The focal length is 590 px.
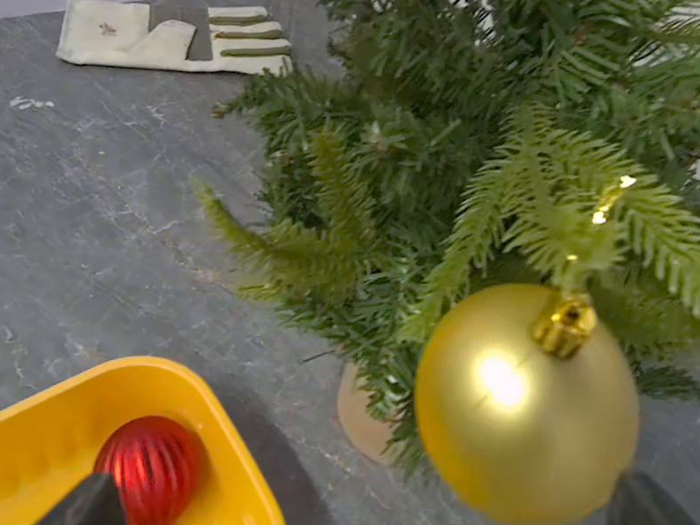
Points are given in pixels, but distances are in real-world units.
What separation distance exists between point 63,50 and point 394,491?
537 mm

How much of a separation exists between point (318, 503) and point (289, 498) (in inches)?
0.74

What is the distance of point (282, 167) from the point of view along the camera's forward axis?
0.228 m

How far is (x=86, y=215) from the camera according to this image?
0.502 meters

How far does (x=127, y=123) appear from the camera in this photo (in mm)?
581

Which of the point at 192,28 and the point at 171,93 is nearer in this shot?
the point at 171,93

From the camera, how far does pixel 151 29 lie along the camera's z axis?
0.691m

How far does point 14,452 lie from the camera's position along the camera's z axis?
347mm

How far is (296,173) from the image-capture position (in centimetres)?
23.8

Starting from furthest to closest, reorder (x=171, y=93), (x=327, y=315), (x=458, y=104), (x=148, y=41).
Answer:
1. (x=148, y=41)
2. (x=171, y=93)
3. (x=327, y=315)
4. (x=458, y=104)

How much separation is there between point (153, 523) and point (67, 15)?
1.848ft

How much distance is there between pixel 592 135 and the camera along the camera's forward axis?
0.204 meters

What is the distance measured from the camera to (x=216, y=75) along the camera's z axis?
0.662 m

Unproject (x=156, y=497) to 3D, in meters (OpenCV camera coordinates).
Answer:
(-0.103, 0.114, 0.338)

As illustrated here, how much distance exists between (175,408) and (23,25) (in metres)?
0.503

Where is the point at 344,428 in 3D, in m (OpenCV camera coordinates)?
(-0.003, 0.104, 0.432)

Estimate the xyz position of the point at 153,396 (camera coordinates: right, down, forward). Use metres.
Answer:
(-0.118, 0.072, 0.373)

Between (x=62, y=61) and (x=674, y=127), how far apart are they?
0.623 meters

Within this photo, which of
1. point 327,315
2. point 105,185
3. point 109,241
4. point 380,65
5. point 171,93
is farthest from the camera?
point 171,93

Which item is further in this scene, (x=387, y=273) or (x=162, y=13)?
(x=162, y=13)

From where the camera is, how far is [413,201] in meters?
0.217

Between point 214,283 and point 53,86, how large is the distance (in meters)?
0.286

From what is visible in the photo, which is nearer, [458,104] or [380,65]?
[380,65]
